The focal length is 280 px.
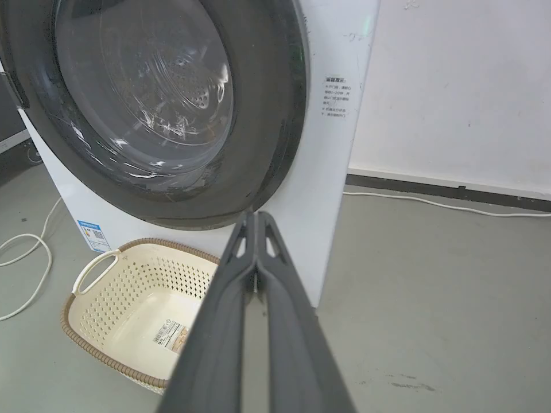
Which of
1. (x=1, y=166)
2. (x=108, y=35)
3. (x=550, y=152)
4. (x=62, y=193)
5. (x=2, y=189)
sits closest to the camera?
(x=108, y=35)

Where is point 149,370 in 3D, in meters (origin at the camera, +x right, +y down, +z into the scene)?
(-0.243, 0.318, 0.518)

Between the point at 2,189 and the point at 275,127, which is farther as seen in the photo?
the point at 2,189

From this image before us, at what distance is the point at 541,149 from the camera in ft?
2.720

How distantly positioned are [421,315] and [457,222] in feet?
1.252

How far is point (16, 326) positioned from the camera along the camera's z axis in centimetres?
57.3

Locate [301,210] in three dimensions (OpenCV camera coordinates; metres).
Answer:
(0.041, 0.006, 0.460)

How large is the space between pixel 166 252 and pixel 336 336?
0.406 m

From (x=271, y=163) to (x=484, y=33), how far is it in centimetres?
71.7

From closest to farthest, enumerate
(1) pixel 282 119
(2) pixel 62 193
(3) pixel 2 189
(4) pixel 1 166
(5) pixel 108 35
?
(1) pixel 282 119 < (5) pixel 108 35 < (2) pixel 62 193 < (3) pixel 2 189 < (4) pixel 1 166

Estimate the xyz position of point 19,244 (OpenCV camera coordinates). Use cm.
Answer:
(-78.7, 11.7, 77.5)

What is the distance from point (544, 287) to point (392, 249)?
0.352 meters

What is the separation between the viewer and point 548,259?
0.777m

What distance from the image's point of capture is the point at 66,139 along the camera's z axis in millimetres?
455

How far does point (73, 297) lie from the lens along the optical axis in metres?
0.474

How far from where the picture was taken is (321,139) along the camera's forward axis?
379 mm

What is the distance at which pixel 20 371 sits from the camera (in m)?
0.502

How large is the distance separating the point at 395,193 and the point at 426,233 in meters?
0.193

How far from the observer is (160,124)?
0.467 metres

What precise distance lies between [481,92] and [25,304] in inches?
50.76

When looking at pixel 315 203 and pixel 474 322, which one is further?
pixel 474 322

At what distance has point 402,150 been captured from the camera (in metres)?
0.928

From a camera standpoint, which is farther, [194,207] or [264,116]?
[194,207]
